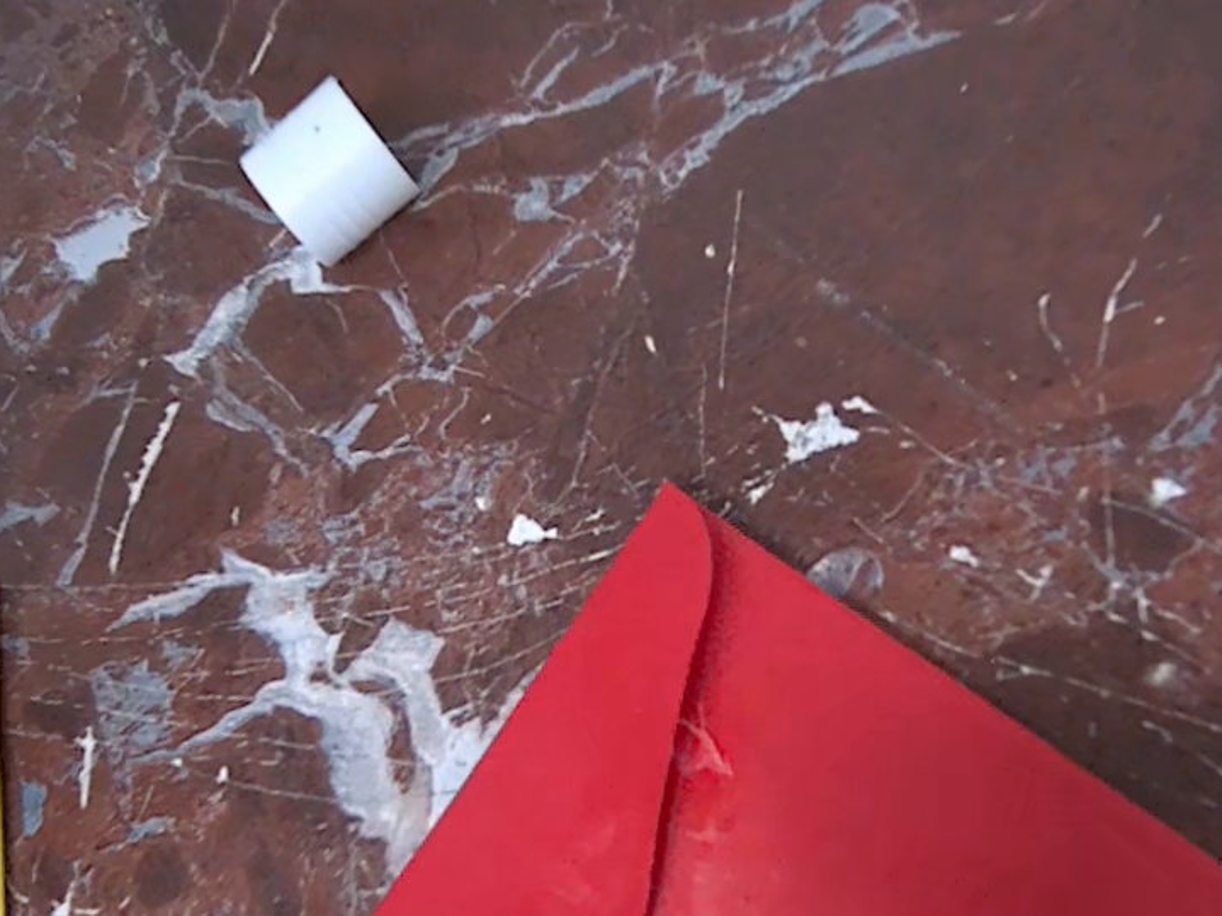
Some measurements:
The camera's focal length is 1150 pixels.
Q: If I tell you to grab whichever is farther right in the image, which do you take, the white cap at pixel (330, 180) or the red envelope at pixel (772, 889)?
A: the red envelope
Q: Listing the red envelope at pixel (772, 889) and the white cap at pixel (330, 180) by position from left to right, someone accidentally reversed the order. Which ended up last, the white cap at pixel (330, 180) or the red envelope at pixel (772, 889)?
A: the white cap
Q: After mirroring the image top-to-bottom, which would appear higher, the red envelope at pixel (772, 889) or the white cap at pixel (330, 180)?
A: the red envelope
